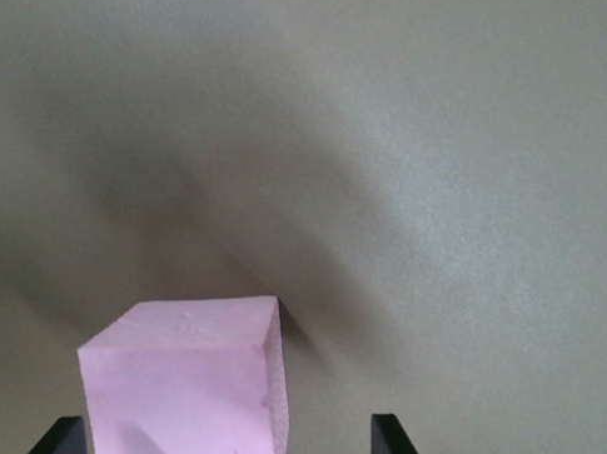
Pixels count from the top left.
> Should the end effector go left or right so it's aligned with the pink block?
left
> Give me the depth of the pink block. Answer in cm. Roughly is fine.
~16 centimeters
